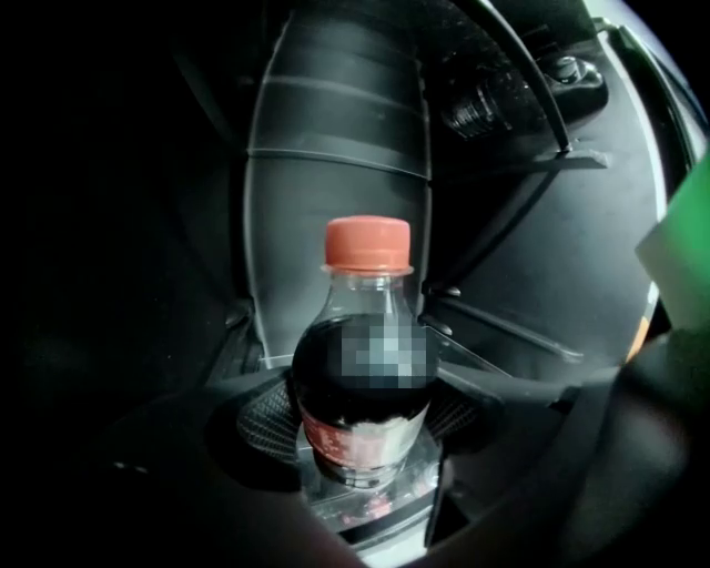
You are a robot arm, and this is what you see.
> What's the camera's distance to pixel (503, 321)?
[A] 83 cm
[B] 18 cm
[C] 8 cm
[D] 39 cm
B
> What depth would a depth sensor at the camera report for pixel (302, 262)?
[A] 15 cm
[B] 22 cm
B
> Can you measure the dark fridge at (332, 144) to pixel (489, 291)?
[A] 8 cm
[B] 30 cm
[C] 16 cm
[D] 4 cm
B
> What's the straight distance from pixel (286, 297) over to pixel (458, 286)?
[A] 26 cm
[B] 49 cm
A
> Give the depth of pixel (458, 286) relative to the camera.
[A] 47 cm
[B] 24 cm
B
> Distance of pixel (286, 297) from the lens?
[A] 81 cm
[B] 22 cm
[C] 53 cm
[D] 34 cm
B
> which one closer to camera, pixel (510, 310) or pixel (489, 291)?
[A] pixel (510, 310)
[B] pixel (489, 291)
A
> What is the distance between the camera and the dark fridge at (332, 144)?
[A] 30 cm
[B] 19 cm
B
